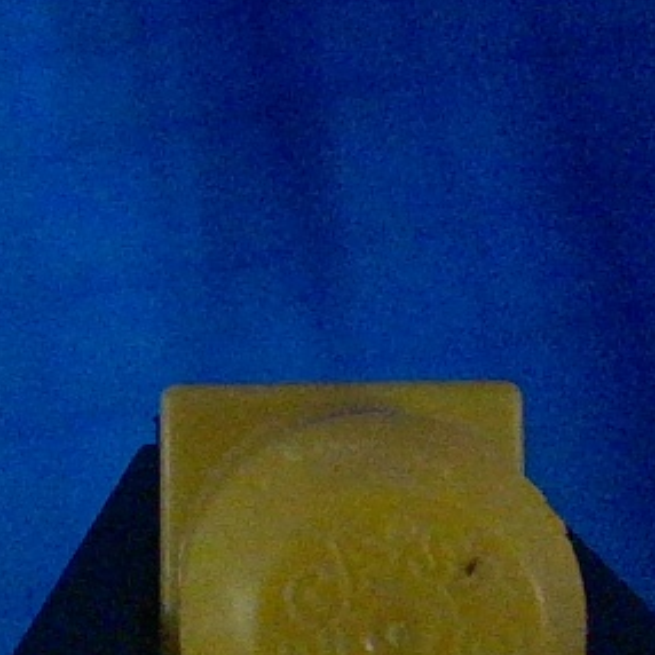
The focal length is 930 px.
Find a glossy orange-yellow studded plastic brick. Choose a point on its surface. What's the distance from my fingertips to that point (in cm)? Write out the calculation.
Where the fingertips would meet: at (310, 487), depth ≈ 10.0 cm
Glossy orange-yellow studded plastic brick: at (376, 612), depth ≈ 6.7 cm
Forward = object depth − fingertip depth = 6.7 − 10.0 = -3.3 cm
Right of the fingertips ≈ 0.2 cm
Down from the fingertips ≈ 0.2 cm
Total distance = √(forward² + right² + down²) = √((-3.3)² + 0.2² + 0.2²) = 3.3 cm
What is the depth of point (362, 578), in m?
0.067
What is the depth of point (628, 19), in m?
0.226
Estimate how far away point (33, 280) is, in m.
0.226
